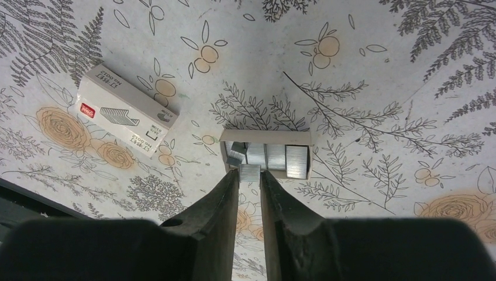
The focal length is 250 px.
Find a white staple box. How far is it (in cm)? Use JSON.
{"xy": [126, 111], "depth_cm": 14.7}
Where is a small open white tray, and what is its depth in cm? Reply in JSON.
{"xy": [266, 137], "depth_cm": 15.3}
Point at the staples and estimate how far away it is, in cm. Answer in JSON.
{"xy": [250, 171], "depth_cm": 15.4}
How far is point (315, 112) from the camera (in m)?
0.146
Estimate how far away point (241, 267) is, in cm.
28.1
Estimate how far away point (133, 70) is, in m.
0.147
